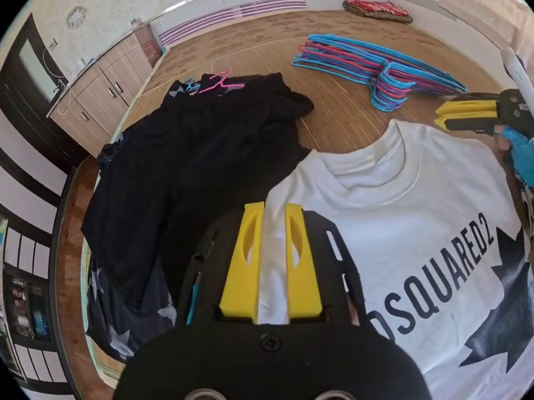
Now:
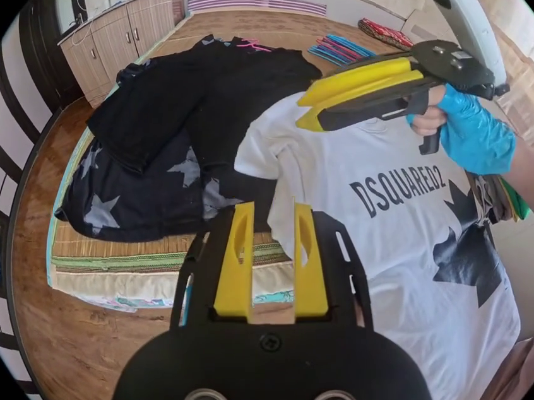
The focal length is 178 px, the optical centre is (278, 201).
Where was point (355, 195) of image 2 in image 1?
hidden
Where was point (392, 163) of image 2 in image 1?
[427, 249]
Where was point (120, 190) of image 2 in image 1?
[128, 323]
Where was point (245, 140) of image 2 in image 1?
hidden
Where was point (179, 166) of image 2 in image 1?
[166, 311]
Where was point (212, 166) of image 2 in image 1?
hidden
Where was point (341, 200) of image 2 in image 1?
hidden
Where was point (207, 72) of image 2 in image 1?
[171, 151]
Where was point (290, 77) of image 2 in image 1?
[268, 135]
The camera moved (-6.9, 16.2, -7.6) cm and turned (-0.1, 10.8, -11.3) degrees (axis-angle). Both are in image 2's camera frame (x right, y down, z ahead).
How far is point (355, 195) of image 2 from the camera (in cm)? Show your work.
Same point in image 1: hidden, so can't triangulate
Depth by eye ≈ 23.6 cm
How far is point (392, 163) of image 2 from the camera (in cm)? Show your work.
Same point in image 1: (427, 249)
Lens distortion: too large to triangulate
Depth by eye ≈ 28.2 cm
